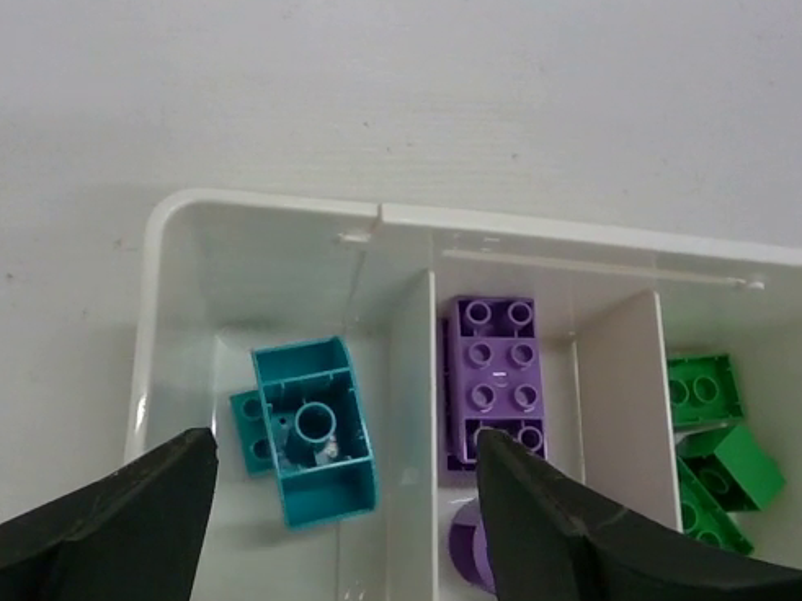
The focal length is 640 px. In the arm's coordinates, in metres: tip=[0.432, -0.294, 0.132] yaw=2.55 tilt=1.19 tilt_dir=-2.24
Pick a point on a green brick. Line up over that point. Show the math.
Green brick: at (744, 479)
Spot straight below the gripper: (327, 475)
Offset right in the picture ≈ 0.172 m
Offset up in the picture ≈ 0.005 m
Picture right, in the arm's axes = (cos(yaw), sin(yaw)) = (cos(2.55), sin(2.55)) = (-0.830, 0.558)
Picture up, in the arm's axes = (-sin(yaw), cos(yaw)) = (-0.558, -0.830)
Move = offset right * picture right + offset up * picture up = 0.172 * (-0.830, 0.558) + 0.005 * (-0.558, -0.830) = (-0.146, 0.092) m
Target = tip + move = (0.432, -0.294) + (-0.146, 0.092) = (0.286, -0.202) m
Length of the move = sqrt((-0.146)^2 + 0.092^2) = 0.173 m
Lined up already (within 0.02 m)? 0.173 >= 0.02, so no
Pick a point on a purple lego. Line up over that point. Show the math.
Purple lego: at (490, 338)
Spot straight below the gripper: (327, 475)
Offset right in the picture ≈ 0.062 m
Offset up in the picture ≈ 0.053 m
Picture right, in the arm's axes = (cos(yaw), sin(yaw)) = (cos(2.55), sin(2.55)) = (-0.830, 0.558)
Picture up, in the arm's axes = (-sin(yaw), cos(yaw)) = (-0.558, -0.830)
Move = offset right * picture right + offset up * picture up = 0.062 * (-0.830, 0.558) + 0.053 * (-0.558, -0.830) = (-0.081, -0.009) m
Target = tip + move = (0.432, -0.294) + (-0.081, -0.009) = (0.351, -0.303) m
Length of the move = sqrt((-0.081)^2 + (-0.009)^2) = 0.081 m
Lined up already (within 0.02 m)? 0.081 >= 0.02, so no
